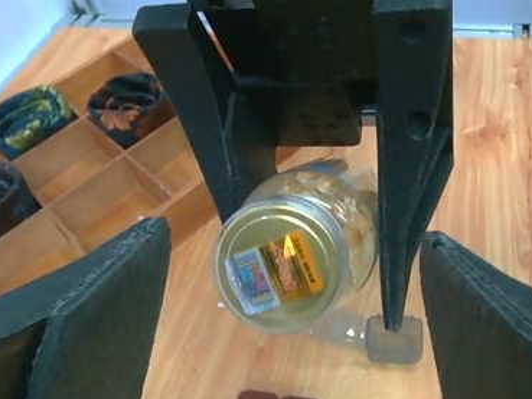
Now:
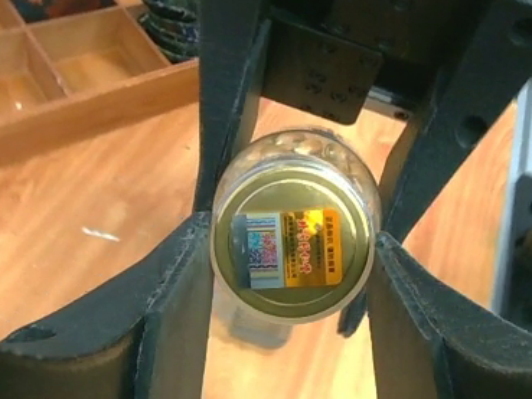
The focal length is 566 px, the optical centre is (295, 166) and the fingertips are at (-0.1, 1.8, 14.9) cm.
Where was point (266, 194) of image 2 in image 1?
[245, 235]
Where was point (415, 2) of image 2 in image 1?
[335, 36]
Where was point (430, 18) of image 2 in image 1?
[357, 40]
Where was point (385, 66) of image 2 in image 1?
[353, 89]
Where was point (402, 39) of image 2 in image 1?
[347, 65]
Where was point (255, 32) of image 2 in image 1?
[221, 108]
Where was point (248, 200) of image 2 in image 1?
[233, 244]
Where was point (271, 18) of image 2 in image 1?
[238, 89]
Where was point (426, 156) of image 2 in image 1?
[391, 158]
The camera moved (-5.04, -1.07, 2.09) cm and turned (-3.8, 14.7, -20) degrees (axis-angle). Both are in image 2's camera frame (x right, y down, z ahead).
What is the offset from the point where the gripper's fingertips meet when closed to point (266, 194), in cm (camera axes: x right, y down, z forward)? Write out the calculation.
In image 1: (245, 235)
Lens distortion: small
With the camera's turn undone = (245, 235) rotated by (3.8, -14.7, 20) degrees = (80, 152)
Shift in x = 80 − 266 = -186 px
Pixels from centre = 80 − 295 = -215 px
Depth = (focal length × move right − pixels from centre × move ahead) ÷ shift = (566 × (-5.04) − (-215) × 2.09) ÷ (-186) = (-2852.64 − (-449.35)) ÷ (-186) = -2403.29 ÷ (-186) = 12.9 cm
Right of the camera = (x − centre x) × depth ÷ focal length = (266 − 295) × 12.9 ÷ 566 = -0.7 cm
Down from the camera = (y − centre y) × depth ÷ focal length = (194 − 166) × 12.9 ÷ 566 = 0.6 cm
From the fingertips = (right, down, depth) − fingertips = (-0.7, 0.6, 12.9) − (-0.1, 1.8, 14.9) = (-0.6, -1.2, -2.0) cm
If I closed now, would that point be between the fingertips? no
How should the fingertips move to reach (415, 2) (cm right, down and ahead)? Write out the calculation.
In image 1: (335, 36)
Lens distortion: small
With the camera's turn undone = (335, 36) rotated by (3.8, -14.7, 20) degrees = (241, -8)
Shift in x = 241 − 415 = -174 px
Pixels from centre = 241 − 295 = -54 px
Depth = (focal length × move right − pixels from centre × move ahead) ÷ shift = (566 × (-5.04) − (-54) × 2.09) ÷ (-174) = (-2852.64 − (-112.86)) ÷ (-174) = -2739.78 ÷ (-174) = 15.7 cm
Right of the camera = (x − centre x) × depth ÷ focal length = (415 − 295) × 15.7 ÷ 566 = 3.3 cm
Down from the camera = (y − centre y) × depth ÷ focal length = (2 − 166) × 15.7 ÷ 566 = -4.5 cm
From the fingertips = (right, down, depth) − fingertips = (3.3, -4.5, 15.7) − (-0.1, 1.8, 14.9) = (3.4, -6.3, 0.8) cm
If I closed now, would that point be between the fingertips? no
